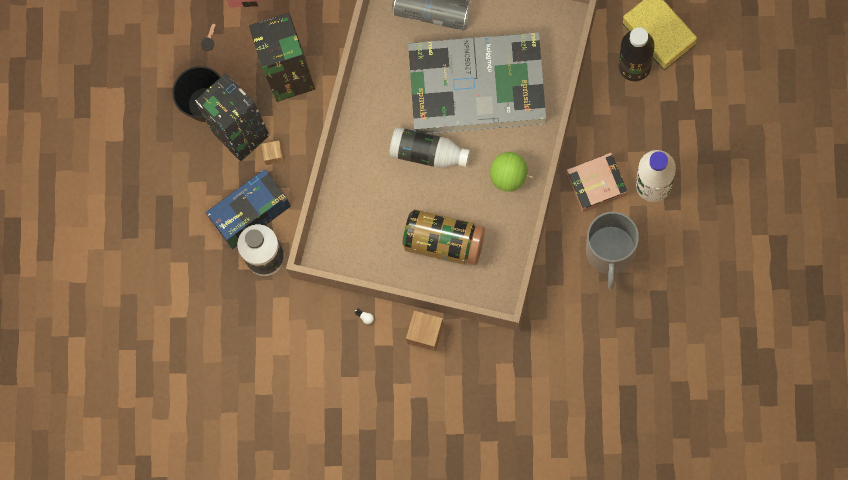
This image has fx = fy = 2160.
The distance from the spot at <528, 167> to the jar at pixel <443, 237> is 0.2 m.
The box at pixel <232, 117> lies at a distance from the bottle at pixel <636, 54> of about 0.7 m.
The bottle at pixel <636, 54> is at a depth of 3.6 m.
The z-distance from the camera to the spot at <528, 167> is 3.7 m.
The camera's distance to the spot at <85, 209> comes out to 3.7 m.
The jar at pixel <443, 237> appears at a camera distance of 3.6 m.
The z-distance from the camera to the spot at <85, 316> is 3.7 m.
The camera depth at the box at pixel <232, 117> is 3.5 m.
